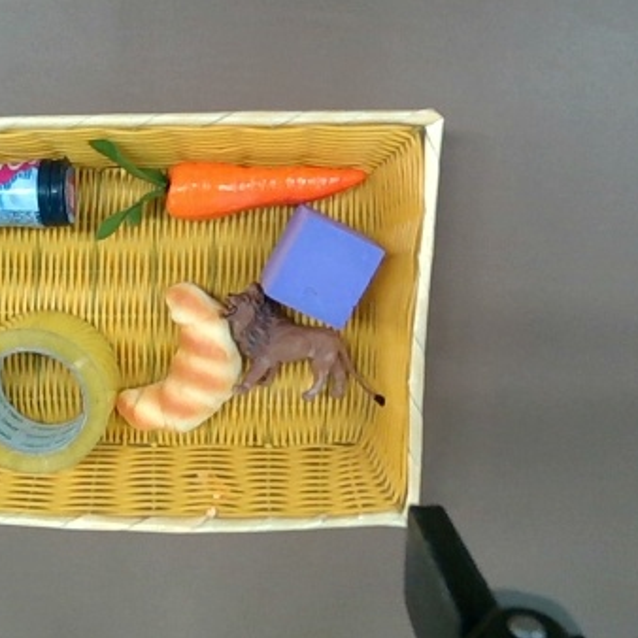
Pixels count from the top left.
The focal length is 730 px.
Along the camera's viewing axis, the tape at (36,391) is 22.4in out.
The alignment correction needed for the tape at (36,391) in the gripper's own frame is 5.9in left and 3.7in down.
